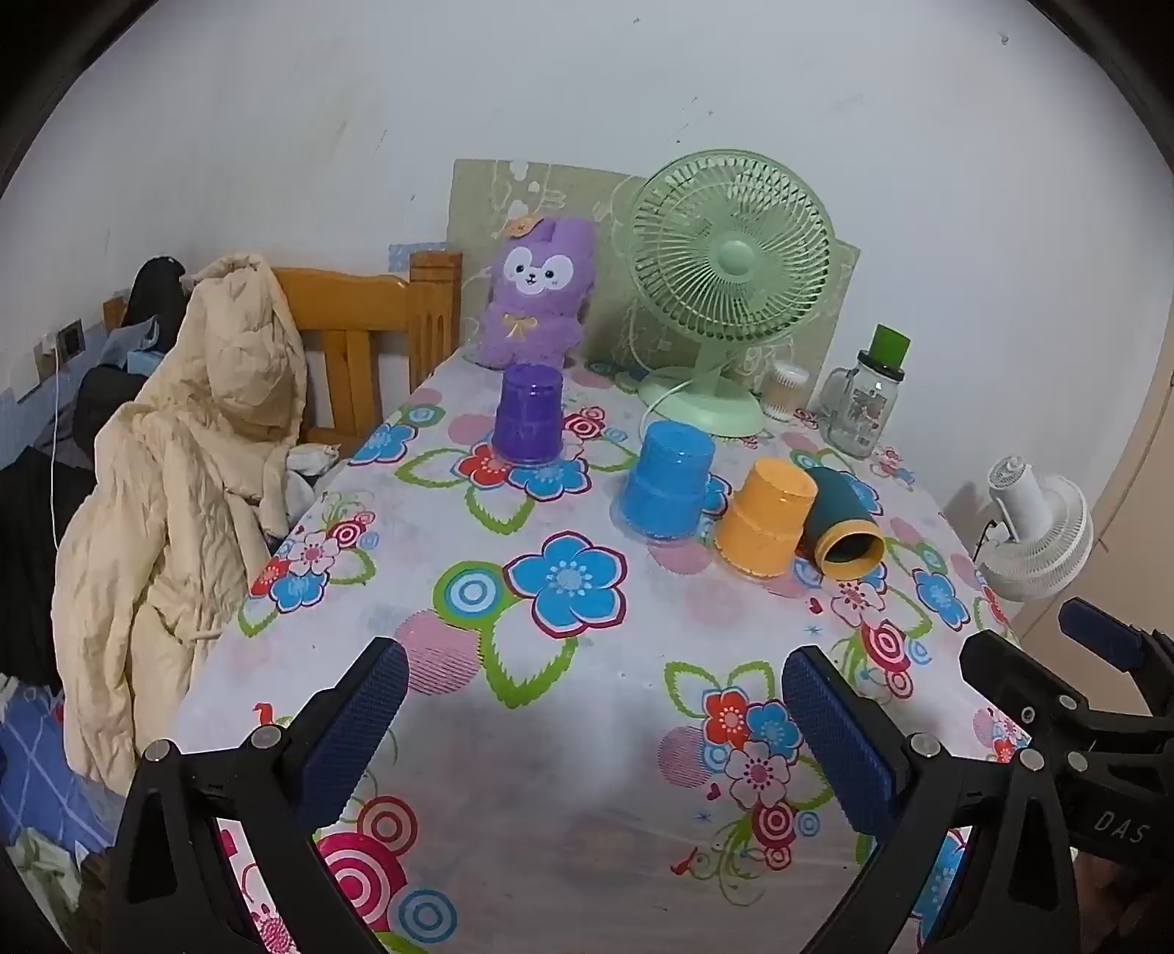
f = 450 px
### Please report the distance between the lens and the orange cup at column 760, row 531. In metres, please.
About 0.313 m.

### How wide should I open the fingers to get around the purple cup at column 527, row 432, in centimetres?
About 5.8 cm.

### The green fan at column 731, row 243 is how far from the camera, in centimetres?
About 35.3 cm.

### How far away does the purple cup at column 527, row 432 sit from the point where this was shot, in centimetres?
About 38.6 cm.

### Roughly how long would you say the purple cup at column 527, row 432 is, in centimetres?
About 9.2 cm.

